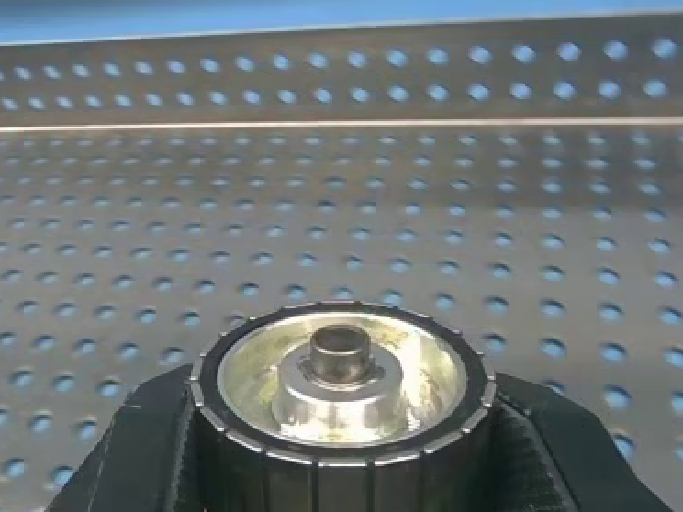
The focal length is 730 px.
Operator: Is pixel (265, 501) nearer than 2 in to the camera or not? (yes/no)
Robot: no
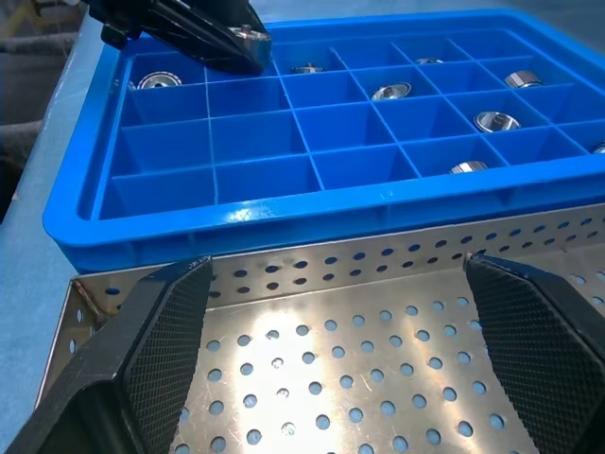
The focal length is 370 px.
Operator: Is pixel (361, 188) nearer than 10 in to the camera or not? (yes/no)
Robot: yes
